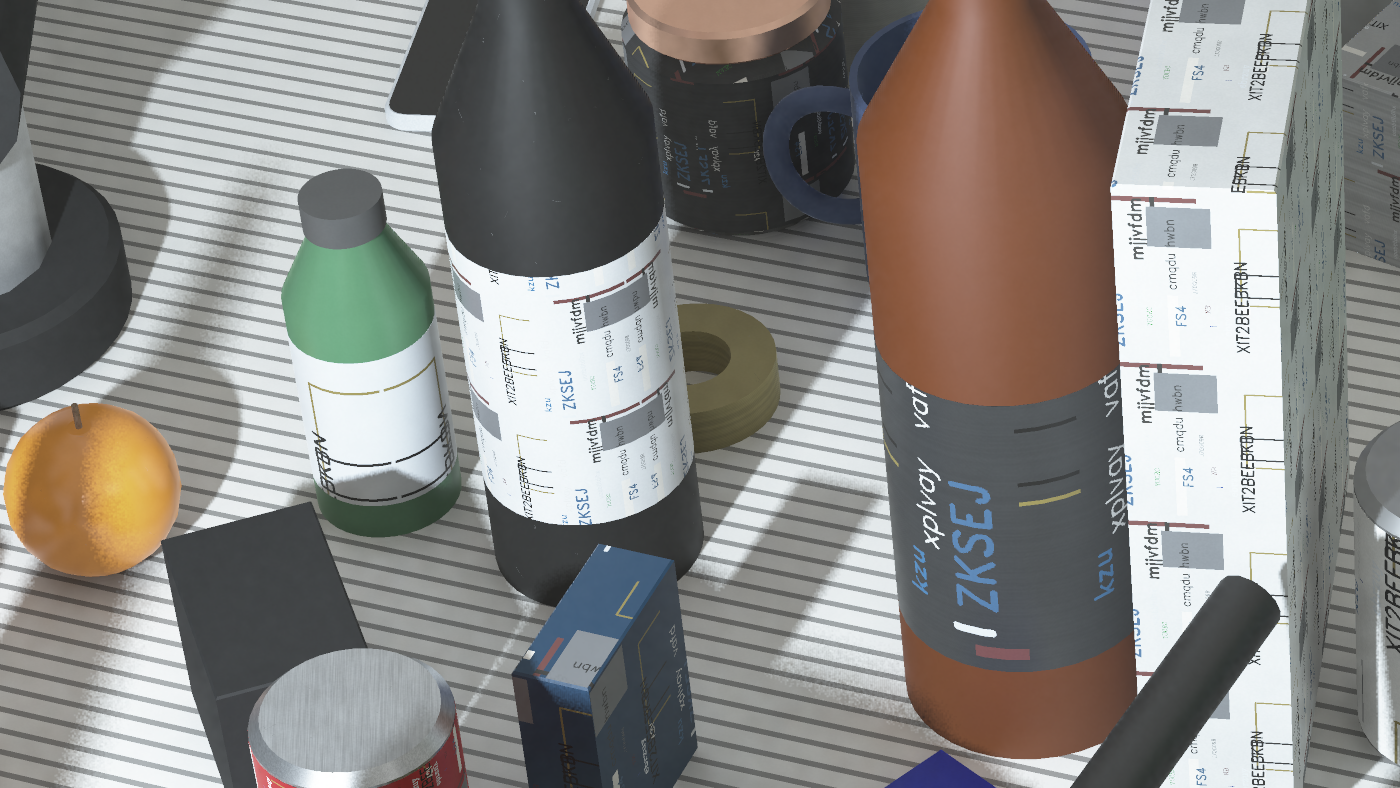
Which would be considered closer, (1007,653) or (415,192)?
(1007,653)

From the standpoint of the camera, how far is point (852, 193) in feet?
6.692

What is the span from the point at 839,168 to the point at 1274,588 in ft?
1.337

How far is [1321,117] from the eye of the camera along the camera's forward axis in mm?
1703

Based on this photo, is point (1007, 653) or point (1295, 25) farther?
point (1007, 653)

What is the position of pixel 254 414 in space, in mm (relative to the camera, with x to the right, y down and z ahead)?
(-167, 8, 1966)

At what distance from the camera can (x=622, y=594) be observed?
1733mm

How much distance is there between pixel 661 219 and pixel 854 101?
0.170 m

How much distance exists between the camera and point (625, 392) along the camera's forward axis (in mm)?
1805

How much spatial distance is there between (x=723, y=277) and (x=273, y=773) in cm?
43.0

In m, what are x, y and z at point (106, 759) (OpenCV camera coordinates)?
(-0.207, 0.127, 1.823)

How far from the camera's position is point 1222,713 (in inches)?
67.13

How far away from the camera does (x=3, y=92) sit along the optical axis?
189.6 cm

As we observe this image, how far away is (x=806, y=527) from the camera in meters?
1.886

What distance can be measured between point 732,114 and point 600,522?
0.215 metres

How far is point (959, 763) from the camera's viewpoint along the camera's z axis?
177.7 centimetres

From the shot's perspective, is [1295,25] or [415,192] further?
[415,192]

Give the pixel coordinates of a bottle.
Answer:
(368, 364)
